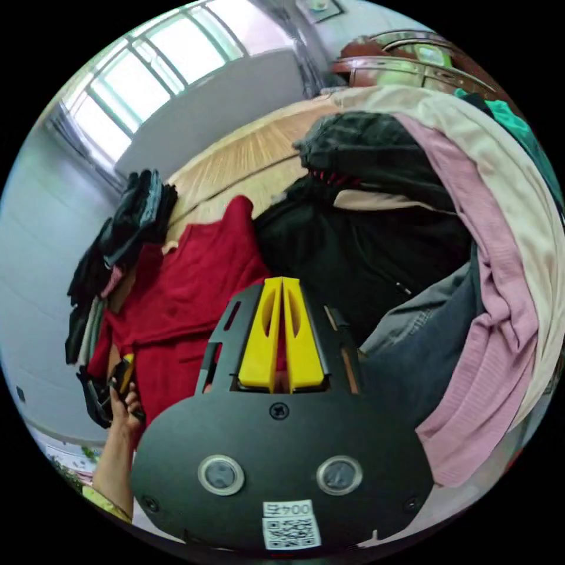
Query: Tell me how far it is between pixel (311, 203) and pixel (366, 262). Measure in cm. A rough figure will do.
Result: ~16 centimeters
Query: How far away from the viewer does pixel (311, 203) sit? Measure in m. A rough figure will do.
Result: That's 0.30 meters.
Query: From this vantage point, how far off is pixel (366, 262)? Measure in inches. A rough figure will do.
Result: About 9 inches from the camera.
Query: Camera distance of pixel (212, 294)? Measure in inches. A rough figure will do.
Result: Pixel (212, 294) sits about 12 inches away.
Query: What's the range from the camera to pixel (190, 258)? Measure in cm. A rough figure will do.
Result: Its depth is about 40 centimeters.
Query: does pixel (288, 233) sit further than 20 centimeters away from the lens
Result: yes
